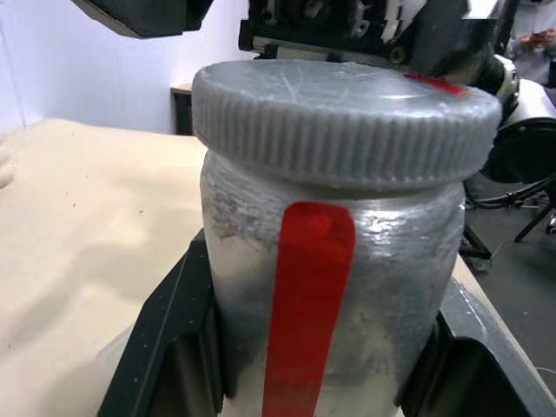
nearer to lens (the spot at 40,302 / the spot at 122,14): the spot at 122,14
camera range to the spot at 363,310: 6 centimetres
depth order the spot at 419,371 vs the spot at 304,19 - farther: the spot at 304,19
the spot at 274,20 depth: 12 centimetres
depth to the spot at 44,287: 30 centimetres
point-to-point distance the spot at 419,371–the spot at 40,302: 31 centimetres
